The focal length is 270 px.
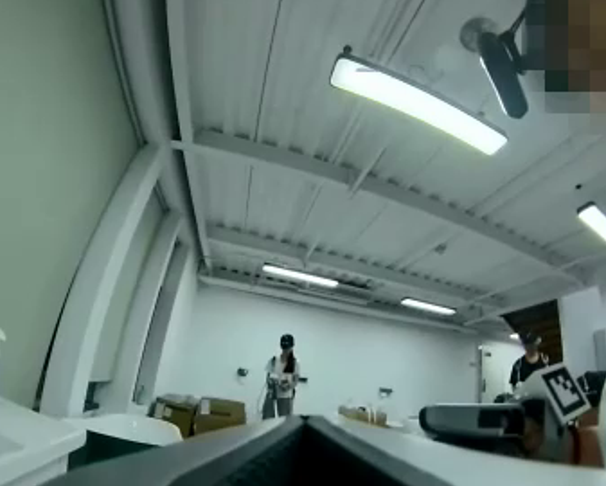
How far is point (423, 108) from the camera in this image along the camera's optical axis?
136.4 centimetres

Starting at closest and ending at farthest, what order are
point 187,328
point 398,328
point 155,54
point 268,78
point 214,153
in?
point 155,54 < point 268,78 < point 214,153 < point 187,328 < point 398,328

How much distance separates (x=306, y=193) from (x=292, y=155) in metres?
0.525

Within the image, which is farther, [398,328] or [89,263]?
[398,328]

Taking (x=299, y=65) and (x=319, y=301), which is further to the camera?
(x=319, y=301)

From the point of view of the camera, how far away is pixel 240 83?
5.673 ft

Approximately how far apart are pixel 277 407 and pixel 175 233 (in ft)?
6.918

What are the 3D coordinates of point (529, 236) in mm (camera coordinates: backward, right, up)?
(-2563, 2534, 147)

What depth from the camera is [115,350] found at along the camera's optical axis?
189.3cm

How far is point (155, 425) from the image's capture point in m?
1.592

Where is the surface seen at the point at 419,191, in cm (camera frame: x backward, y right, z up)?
(-238.5, 105.7, 48.5)

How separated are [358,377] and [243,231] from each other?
2.852 m

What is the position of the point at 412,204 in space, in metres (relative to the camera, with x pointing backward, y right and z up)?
(-2.287, 0.946, 0.351)

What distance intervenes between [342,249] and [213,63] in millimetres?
2494

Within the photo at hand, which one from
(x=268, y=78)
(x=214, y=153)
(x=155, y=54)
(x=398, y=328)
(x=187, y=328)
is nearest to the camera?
(x=155, y=54)

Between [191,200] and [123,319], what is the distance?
140.2 cm

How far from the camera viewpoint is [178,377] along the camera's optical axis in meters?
3.367

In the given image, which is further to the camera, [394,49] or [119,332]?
[119,332]

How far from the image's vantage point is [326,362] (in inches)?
154.80

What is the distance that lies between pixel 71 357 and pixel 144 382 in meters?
1.533

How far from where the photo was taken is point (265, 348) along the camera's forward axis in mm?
3835

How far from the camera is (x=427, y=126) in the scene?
1797 mm

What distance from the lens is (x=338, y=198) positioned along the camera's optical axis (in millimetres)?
2635
